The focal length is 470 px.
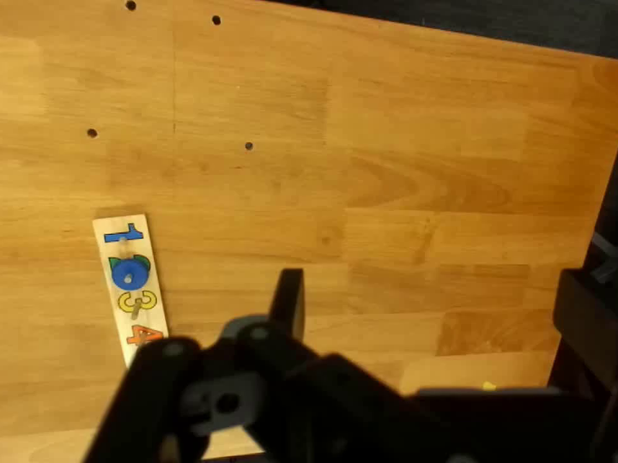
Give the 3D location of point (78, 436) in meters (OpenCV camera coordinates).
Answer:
(-0.294, 0.264, 0.632)

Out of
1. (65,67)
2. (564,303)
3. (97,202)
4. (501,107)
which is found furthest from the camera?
(501,107)

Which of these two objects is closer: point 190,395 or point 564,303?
point 190,395

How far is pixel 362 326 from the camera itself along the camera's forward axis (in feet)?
2.137

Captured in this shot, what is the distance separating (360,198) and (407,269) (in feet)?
0.410

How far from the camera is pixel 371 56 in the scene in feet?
1.745

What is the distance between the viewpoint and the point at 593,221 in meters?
0.658

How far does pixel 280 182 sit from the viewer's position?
0.563 m

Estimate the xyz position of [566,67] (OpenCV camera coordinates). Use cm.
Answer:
(32.6, -20.9, 57.5)

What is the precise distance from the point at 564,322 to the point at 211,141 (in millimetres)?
449

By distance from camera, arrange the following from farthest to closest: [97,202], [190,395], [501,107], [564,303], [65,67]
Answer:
1. [501,107]
2. [97,202]
3. [65,67]
4. [564,303]
5. [190,395]

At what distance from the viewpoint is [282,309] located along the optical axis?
128mm

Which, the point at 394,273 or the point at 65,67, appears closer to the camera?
the point at 65,67

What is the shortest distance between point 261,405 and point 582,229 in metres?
0.687

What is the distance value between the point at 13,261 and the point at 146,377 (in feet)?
1.733

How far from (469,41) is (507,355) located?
47.1cm

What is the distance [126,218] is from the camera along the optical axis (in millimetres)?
545

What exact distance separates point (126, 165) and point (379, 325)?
1.245 ft

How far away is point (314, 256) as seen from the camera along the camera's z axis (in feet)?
1.978

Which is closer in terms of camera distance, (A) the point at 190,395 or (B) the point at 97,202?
(A) the point at 190,395

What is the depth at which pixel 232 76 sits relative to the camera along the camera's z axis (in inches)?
20.28

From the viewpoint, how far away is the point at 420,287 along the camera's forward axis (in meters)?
0.647

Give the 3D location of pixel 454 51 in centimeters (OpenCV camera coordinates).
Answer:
(17.1, -21.2, 54.5)
